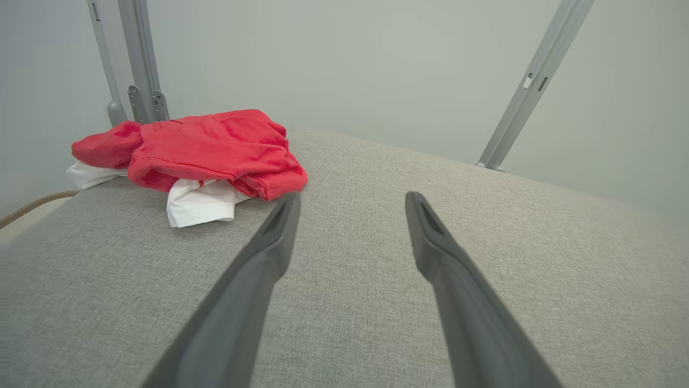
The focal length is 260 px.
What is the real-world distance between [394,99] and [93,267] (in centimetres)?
67.4

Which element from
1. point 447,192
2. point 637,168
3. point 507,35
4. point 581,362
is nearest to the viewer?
point 581,362

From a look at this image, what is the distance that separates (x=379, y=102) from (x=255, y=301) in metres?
0.703

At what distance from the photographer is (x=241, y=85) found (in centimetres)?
72.7

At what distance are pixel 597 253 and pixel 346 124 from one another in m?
0.601

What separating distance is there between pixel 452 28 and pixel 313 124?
1.385 ft

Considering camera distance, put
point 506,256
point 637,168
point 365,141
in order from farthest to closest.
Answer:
point 637,168 → point 365,141 → point 506,256

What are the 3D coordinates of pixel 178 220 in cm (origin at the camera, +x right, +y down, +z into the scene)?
(-13.4, 2.8, 21.0)

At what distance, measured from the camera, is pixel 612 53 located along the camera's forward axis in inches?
23.17

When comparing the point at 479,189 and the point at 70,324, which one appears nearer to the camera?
the point at 70,324

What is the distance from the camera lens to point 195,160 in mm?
219

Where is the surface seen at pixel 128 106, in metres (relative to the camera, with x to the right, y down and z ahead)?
(-0.621, -0.229, 0.735)

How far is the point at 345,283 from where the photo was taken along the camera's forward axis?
0.213 meters

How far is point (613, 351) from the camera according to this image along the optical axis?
198mm

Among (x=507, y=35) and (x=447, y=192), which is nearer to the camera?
(x=447, y=192)

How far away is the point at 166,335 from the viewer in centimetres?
16.5

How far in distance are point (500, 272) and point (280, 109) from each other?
0.676 metres

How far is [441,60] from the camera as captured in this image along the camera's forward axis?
0.639m

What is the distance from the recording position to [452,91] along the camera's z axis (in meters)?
0.675

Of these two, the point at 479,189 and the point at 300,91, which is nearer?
the point at 479,189

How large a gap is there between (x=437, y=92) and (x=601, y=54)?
39.1 cm

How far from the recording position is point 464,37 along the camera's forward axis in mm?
607

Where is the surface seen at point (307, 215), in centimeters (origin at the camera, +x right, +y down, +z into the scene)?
(-3.7, 3.0, 26.5)
